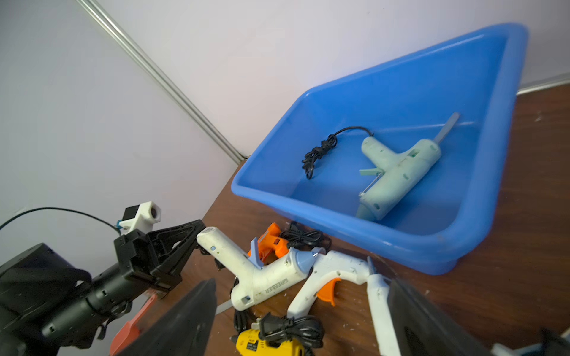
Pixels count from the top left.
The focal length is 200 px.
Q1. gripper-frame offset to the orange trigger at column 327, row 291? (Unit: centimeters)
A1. 4.2cm right, 16.9cm down and 12.4cm forward

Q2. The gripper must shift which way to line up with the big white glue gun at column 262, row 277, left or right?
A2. left

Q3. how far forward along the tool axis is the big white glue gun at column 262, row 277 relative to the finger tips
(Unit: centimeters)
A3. about 15.4cm

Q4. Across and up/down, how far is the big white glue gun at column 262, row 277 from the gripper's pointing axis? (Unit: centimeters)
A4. 5.5cm left and 18.1cm down

